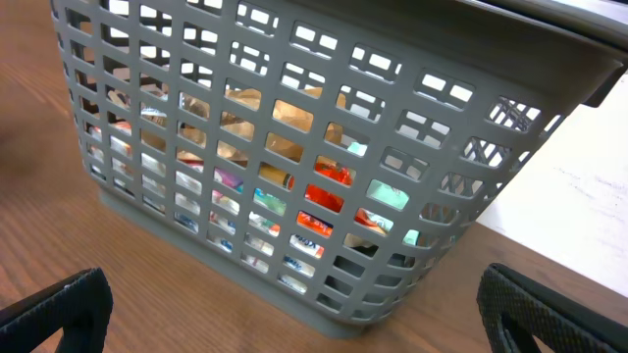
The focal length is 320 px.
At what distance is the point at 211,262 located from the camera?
1.014 feet

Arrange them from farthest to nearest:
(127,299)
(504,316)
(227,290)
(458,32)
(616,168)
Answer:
(616,168)
(227,290)
(127,299)
(458,32)
(504,316)

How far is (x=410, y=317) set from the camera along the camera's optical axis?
0.34 m

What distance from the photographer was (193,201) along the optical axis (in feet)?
0.92

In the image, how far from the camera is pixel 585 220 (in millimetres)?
511

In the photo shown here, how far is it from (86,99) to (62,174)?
0.14m

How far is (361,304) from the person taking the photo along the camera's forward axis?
0.25m

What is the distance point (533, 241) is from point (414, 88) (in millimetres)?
548

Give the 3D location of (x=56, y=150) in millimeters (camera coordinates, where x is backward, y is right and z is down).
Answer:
(-391, -316, -30)

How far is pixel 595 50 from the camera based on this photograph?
4.72 inches

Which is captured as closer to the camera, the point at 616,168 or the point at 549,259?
the point at 616,168

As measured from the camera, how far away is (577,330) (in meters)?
0.06

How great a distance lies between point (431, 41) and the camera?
144mm

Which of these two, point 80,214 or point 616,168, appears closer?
point 80,214

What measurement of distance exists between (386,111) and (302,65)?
0.172 ft

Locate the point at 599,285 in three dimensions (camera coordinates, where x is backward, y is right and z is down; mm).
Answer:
(-520, 475, 183)

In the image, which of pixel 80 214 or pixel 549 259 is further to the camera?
pixel 549 259

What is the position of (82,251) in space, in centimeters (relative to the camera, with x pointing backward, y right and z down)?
(-28.4, -20.6, 6.9)

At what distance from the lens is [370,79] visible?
0.17 meters

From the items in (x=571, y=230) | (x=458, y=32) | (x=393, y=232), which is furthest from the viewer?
(x=571, y=230)

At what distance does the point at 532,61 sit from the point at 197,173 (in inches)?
8.59

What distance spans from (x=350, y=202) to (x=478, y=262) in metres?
0.36

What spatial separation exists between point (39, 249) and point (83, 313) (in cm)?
25.8
